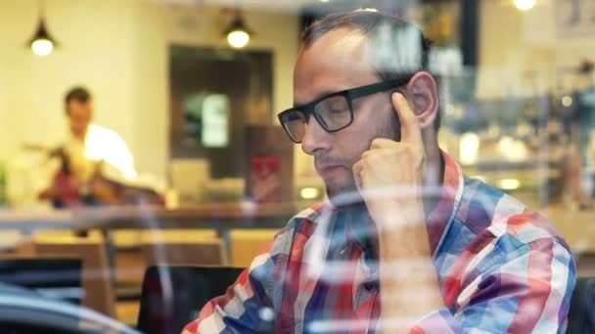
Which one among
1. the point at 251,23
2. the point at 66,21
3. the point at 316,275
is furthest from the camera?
the point at 66,21

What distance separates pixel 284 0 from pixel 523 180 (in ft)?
3.82

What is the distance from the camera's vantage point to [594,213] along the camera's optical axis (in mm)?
4199

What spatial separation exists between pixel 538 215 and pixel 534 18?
16.8 ft

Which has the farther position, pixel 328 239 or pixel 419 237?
pixel 328 239

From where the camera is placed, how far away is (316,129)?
1196 mm

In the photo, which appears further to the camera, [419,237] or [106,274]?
[106,274]

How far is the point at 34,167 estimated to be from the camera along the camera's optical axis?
568 cm

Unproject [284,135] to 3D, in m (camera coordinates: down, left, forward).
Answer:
(-0.05, 0.02, 1.47)

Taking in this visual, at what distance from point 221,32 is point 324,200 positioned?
4148 mm

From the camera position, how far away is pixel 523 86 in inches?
261

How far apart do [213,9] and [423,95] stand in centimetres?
450

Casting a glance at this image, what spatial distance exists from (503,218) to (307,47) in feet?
1.03

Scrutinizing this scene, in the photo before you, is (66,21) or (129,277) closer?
(129,277)

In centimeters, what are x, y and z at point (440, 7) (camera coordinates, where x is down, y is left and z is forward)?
(-79, -71, 491)

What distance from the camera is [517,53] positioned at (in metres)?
6.73

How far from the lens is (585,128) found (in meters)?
5.50

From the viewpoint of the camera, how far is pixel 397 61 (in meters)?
1.18

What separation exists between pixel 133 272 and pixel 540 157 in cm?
377

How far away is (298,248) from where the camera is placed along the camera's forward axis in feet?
4.54

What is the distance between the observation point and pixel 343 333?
1295 mm

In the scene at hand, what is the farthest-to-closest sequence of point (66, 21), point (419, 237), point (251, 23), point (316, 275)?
point (66, 21), point (251, 23), point (316, 275), point (419, 237)

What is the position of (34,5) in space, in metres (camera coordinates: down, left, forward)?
(-1.02, 1.66, 6.29)
